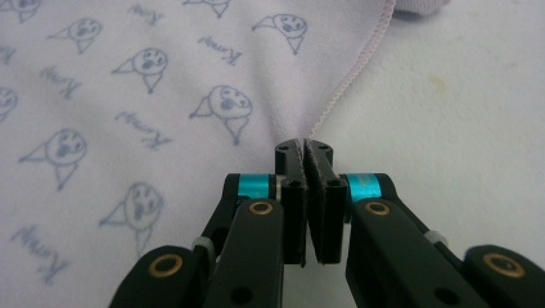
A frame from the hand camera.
(1) From the viewpoint of this shot, is the garment at 316,81 under 2 inches away? (Y/N)
Solution: N.
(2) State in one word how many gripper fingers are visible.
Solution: Two
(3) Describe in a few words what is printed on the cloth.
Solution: Blue cartoon faces and lettering
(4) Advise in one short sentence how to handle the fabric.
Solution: Pinch it gently by the edge and lift it slowly so it doesn't snag or stretch.
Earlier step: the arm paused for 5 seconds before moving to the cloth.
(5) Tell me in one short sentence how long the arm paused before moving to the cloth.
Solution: The arm paused for 5 seconds.
